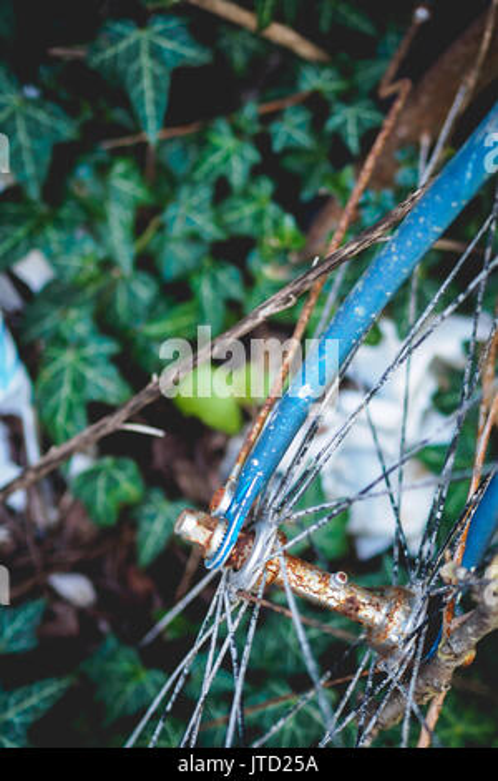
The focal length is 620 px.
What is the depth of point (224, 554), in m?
0.240
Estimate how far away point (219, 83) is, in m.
0.468
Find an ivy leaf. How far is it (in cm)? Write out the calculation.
Location: (146, 63)
Edge pixels: (143, 27), (153, 143)
Apparent size = √((153 − 143)² + (143 − 27)²) = 116 px
True size ≈ 7.5 cm
Distance = focal length × true size / apparent size = 620 × 7.5 / 116 = 40.1 cm
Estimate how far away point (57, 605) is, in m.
0.565
